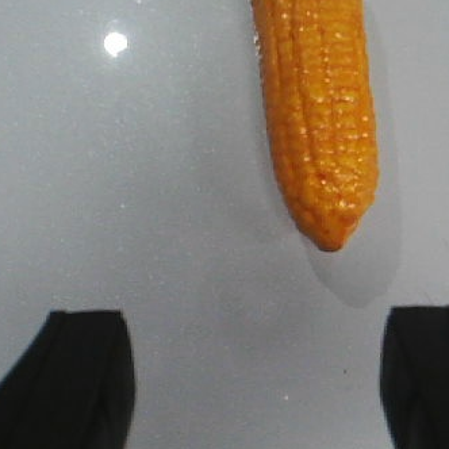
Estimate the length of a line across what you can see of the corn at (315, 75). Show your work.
Real span ≈ 3.7 cm
Opposite edges: (263, 81), (367, 70)
Span in the image = √((367 − 263)² + (81 − 70)²) = 105 px
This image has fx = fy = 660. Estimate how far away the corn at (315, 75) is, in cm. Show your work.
Distance = focal length × real span / span in the image = 660 × 3.7 / 105 = 23.3 cm
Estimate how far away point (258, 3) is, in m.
0.250
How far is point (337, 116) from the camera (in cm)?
22.8
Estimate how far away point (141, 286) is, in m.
0.257
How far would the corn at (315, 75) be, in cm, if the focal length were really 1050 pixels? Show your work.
Distance = focal length × real span / span in the image = 1050 × 3.7 / 105 = 37.0 cm
